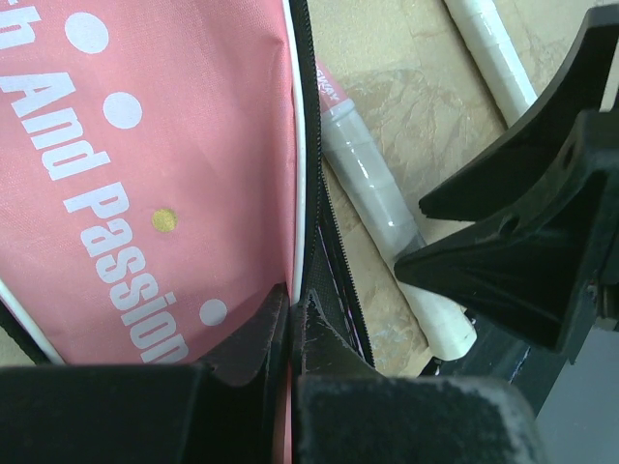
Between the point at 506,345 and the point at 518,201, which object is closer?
the point at 518,201

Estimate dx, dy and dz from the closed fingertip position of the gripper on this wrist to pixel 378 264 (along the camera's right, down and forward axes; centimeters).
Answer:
(4.5, -0.7, 7.5)

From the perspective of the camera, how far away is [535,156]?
171 mm

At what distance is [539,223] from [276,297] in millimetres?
88

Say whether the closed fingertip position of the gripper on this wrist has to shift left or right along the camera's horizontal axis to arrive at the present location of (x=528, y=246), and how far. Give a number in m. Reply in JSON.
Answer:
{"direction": "right", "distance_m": 0.085}

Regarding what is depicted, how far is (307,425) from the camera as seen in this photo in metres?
0.030

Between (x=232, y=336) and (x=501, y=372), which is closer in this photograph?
(x=232, y=336)

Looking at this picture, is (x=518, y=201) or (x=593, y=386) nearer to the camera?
(x=518, y=201)

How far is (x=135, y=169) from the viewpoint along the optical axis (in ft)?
0.428

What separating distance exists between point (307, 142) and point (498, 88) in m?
0.217

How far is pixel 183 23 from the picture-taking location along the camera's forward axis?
13.0cm

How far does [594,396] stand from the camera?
354mm

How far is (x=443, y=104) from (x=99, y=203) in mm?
223

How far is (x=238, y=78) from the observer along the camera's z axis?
5.19 inches

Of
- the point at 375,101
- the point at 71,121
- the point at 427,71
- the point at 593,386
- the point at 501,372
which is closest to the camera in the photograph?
the point at 71,121

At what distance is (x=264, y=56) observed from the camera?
125 mm

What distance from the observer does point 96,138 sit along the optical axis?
12.5cm

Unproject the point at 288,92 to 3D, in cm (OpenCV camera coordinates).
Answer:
(-0.9, -4.6, 12.2)

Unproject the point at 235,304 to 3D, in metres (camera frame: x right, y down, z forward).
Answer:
(-0.031, 0.027, 0.145)

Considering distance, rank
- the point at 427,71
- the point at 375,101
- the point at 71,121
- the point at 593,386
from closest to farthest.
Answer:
the point at 71,121 < the point at 375,101 < the point at 427,71 < the point at 593,386

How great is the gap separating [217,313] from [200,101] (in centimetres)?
7.8

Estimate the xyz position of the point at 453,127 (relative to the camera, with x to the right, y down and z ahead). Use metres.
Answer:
(0.096, -0.076, 0.263)

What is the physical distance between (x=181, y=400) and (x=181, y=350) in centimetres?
11.4

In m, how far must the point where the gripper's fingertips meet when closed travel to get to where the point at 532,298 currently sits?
0.096

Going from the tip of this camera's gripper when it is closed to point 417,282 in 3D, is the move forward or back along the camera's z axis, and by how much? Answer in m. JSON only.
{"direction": "forward", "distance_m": 0.042}

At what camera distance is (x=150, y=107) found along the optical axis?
13.1 cm
